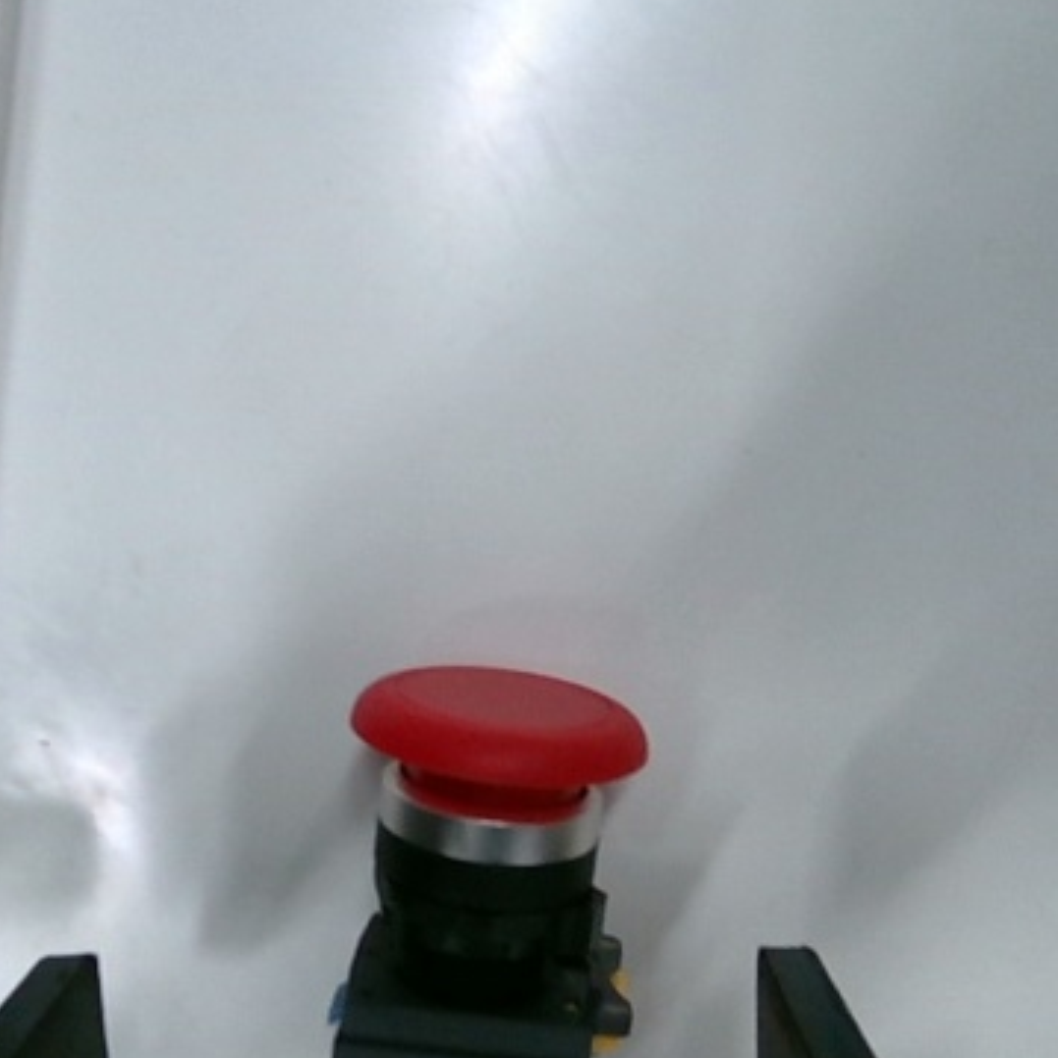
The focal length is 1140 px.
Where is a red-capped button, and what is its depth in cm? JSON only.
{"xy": [502, 744], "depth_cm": 20.2}
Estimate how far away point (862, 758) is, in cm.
25.2
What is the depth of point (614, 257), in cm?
24.4
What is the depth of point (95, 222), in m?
0.25
